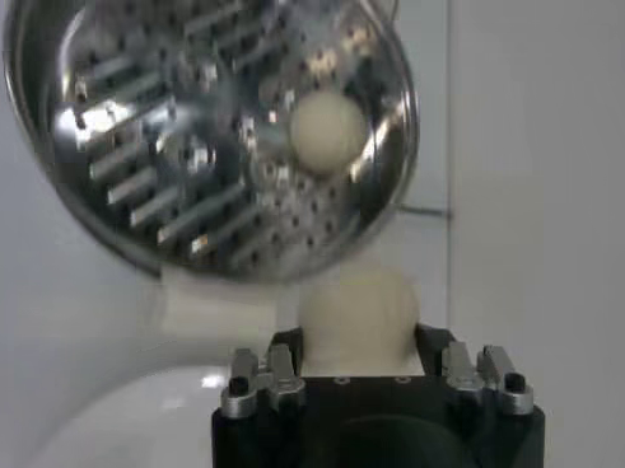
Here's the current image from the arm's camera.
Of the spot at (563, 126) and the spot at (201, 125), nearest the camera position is the spot at (201, 125).
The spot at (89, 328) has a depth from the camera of 0.44 m.
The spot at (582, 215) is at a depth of 0.53 m.
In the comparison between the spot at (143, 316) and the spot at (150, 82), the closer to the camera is the spot at (150, 82).
